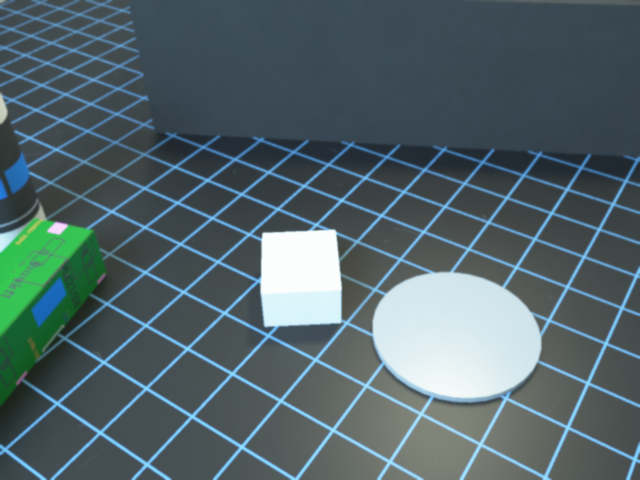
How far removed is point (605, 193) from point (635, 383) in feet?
0.575

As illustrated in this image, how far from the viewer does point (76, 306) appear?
417 mm

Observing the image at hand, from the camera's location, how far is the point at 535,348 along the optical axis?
385mm

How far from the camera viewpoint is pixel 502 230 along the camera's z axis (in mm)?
470

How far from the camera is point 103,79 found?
0.649 meters

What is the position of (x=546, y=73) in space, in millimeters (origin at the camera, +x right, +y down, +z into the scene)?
(166, -122, 499)

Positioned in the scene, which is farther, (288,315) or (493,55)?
(493,55)

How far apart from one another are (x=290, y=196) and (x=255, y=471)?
0.733 feet

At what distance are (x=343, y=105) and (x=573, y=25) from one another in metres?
0.175

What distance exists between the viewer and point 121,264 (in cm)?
45.0

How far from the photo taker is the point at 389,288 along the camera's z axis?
429 mm

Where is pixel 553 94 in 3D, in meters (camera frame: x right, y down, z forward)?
(0.174, -0.109, 0.509)

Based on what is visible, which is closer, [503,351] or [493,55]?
[503,351]

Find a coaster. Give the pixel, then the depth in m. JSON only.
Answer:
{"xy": [456, 337], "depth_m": 0.392}

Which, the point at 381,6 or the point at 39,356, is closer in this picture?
the point at 39,356

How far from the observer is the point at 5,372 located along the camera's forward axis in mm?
364

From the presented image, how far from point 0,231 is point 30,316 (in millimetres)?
104

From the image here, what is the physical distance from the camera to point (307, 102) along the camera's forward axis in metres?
0.539
